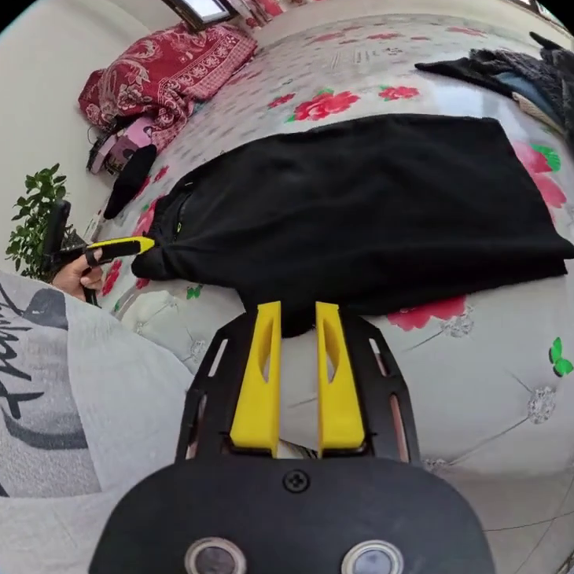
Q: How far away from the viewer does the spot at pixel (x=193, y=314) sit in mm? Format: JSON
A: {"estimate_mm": 308}
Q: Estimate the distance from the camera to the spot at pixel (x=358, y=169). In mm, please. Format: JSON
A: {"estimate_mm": 259}
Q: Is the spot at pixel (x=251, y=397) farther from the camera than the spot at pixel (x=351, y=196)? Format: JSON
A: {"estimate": false}
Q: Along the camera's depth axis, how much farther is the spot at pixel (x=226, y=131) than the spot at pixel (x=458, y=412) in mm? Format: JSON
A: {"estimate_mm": 415}
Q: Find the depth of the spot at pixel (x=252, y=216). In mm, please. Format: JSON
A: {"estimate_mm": 291}
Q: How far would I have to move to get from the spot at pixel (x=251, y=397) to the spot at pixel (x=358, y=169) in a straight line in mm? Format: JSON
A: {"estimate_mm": 290}
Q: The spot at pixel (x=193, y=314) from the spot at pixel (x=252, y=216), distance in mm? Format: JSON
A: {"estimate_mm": 164}
